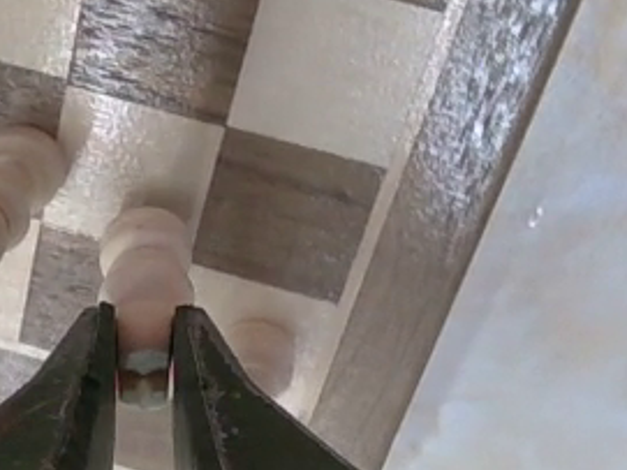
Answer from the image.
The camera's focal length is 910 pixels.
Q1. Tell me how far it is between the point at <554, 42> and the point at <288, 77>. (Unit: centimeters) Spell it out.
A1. five centimetres

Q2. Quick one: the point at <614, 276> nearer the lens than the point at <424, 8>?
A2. no

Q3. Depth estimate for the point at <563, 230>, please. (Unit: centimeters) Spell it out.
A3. twenty centimetres

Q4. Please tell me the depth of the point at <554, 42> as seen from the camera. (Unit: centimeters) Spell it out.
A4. sixteen centimetres

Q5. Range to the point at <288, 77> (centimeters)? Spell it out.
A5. sixteen centimetres

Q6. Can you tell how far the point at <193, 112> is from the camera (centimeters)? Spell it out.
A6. seventeen centimetres

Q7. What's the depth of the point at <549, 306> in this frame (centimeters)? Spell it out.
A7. twenty-one centimetres

